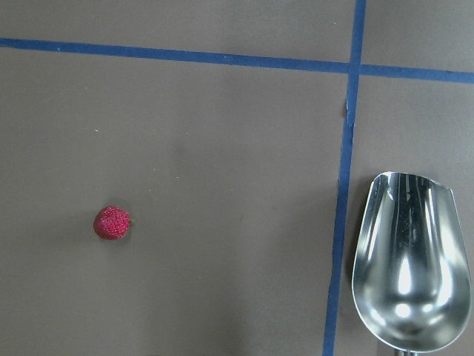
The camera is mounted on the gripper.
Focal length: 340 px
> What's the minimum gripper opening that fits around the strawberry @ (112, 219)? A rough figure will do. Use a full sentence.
Measured across, the strawberry @ (112, 219) comes to 3 cm.
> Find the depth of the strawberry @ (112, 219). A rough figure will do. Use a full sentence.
The depth of the strawberry @ (112, 219) is 31 cm.
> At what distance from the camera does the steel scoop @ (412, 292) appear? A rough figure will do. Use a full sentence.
From the lens, the steel scoop @ (412, 292) is about 30 cm away.
